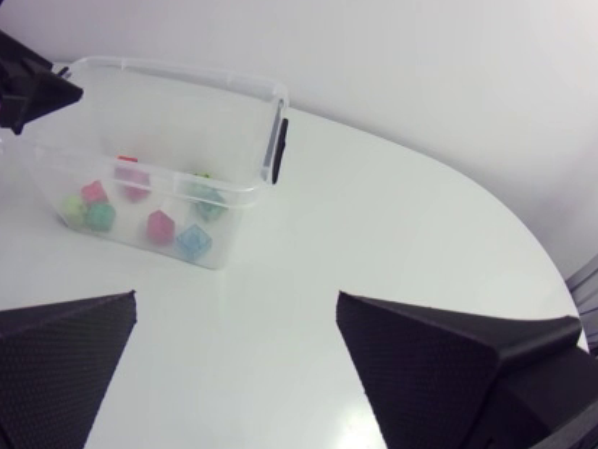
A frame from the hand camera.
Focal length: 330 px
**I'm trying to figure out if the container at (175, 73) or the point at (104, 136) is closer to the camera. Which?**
the container at (175, 73)

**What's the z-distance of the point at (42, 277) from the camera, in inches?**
Close to 12.5 in.

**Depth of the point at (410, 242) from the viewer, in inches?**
Around 19.7 in.

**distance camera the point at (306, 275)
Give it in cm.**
Close to 42.1 cm.

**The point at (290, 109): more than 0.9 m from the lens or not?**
Nope.

